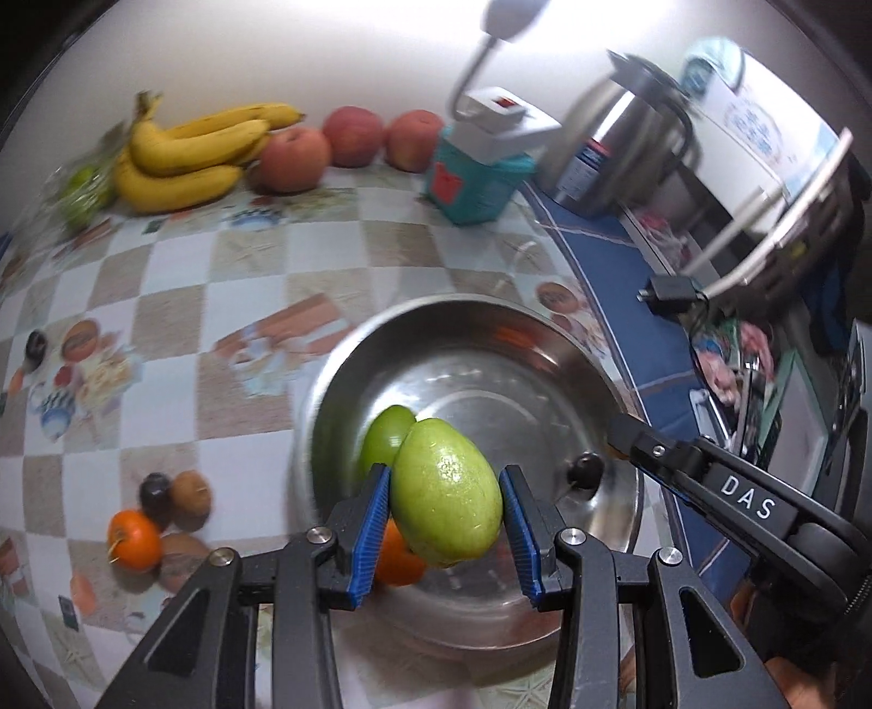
After turning this image a quarter turn clockwise, is the steel kettle below or above the orange at pixel <398, 567>? -> Below
Pulled directly away from the camera, would the steel kettle lead the way ahead of the green fruit at pixel <446, 500>? -> Yes
If this photo were mirrored horizontally, which would appear on the right, the green fruit at pixel <446, 500> or the steel kettle? -> The green fruit
If the photo were flipped upside down, which of the orange at pixel <398, 567> or the steel kettle would end up nearer the top edge? -> The orange
